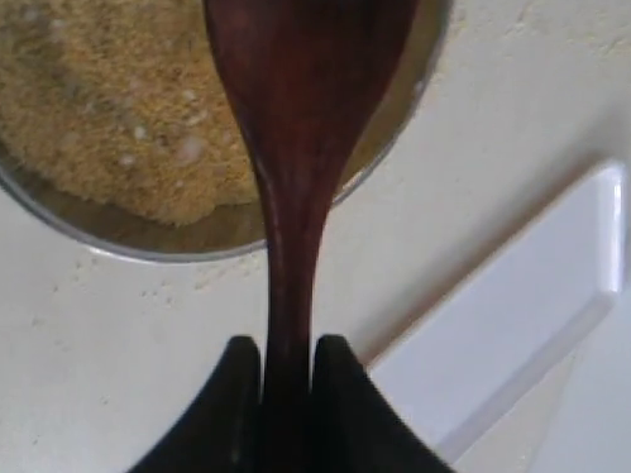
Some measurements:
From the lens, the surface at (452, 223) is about 35.8 cm away.
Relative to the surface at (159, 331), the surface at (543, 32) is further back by 5.6 cm.
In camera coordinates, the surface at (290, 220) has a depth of 10.5 cm.
